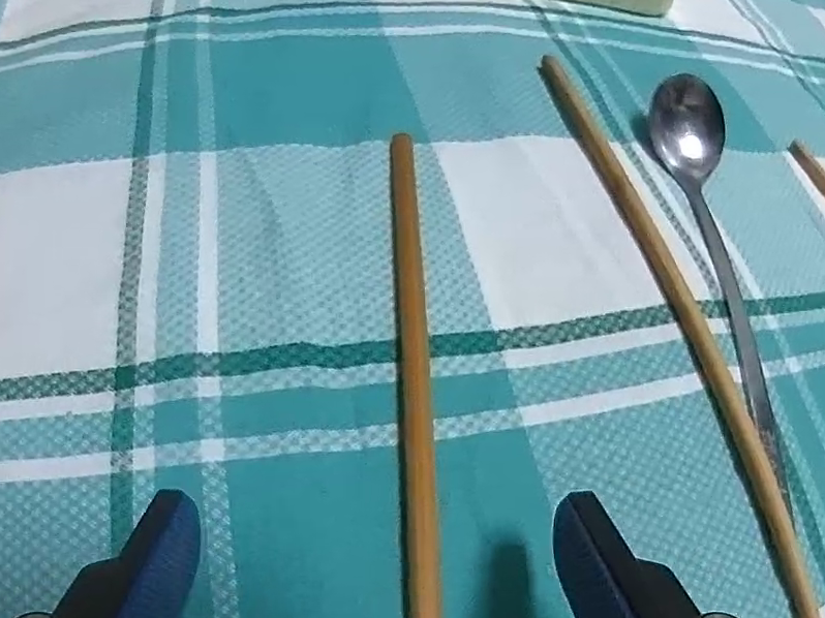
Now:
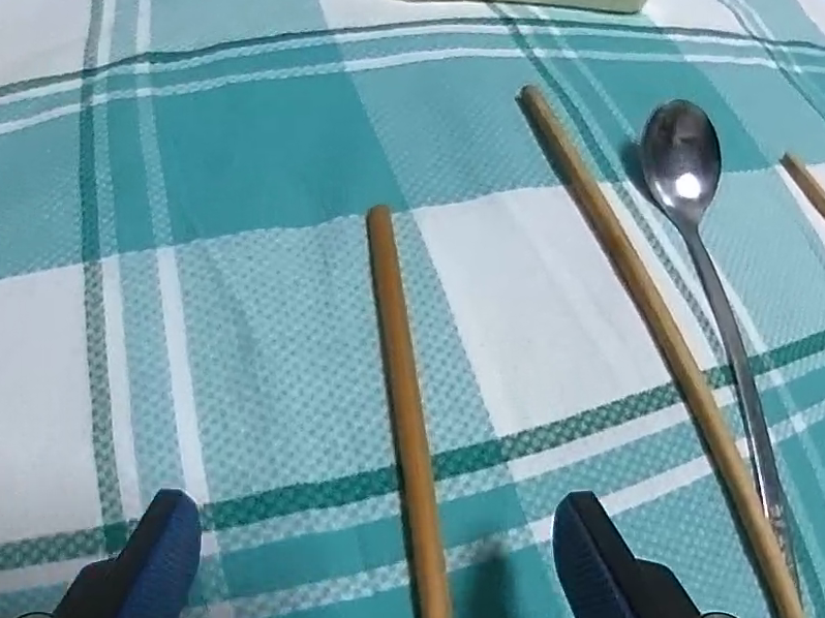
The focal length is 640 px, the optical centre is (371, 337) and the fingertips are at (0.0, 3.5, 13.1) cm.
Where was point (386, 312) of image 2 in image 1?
[400, 217]
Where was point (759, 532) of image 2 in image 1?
[751, 453]
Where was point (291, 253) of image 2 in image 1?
[319, 166]
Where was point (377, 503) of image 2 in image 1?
[375, 370]
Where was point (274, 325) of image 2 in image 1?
[297, 215]
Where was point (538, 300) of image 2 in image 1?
[542, 223]
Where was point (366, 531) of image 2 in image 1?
[361, 392]
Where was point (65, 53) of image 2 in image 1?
[134, 3]
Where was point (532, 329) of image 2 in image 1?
[535, 246]
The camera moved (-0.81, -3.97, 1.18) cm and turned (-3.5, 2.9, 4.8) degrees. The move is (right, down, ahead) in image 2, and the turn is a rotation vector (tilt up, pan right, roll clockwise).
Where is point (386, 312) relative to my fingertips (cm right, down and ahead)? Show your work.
Same point in image 1: (400, 217)
Lens distortion: small
With the camera's turn undone = (400, 217) rotated by (3.5, -2.9, -4.8) degrees = (356, 175)
Disparity in y = 175 - 312 = -137 px
Pixels from centre = 175 - 337 = -162 px
Depth = (focal length * move down - pixels from centre * move ahead) / disparity = (640 * (-3.97) - (-162) * 1.18) / (-137) = (-2540.8 - (-191.16)) / (-137) = -2349.64 / (-137) = 17.2 cm
Right of the camera = (x - centre x) * depth / focal length = (386 - 371) * 17.2 / 640 = 0.4 cm
Down from the camera = (y - centre y) * depth / focal length = (312 - 337) * 17.2 / 640 = -0.7 cm
From the fingertips = (right, down, depth) - fingertips = (0.4, -0.7, 17.2) - (0.0, 3.5, 13.1) = (0.4, -4.2, 4.1) cm
Between the fingers? no
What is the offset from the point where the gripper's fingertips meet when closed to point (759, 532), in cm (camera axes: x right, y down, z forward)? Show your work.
Same point in image 1: (751, 453)
Lens distortion: too large to triangulate
Depth by eye ~ 14.4 cm
Right of the camera ~ 10.5 cm
Down from the camera ~ 5.3 cm
From the fingertips = (right, down, depth) - fingertips = (10.5, 5.3, 14.4) - (0.0, 3.5, 13.1) = (10.5, 1.8, 1.3) cm
Between the fingers? no
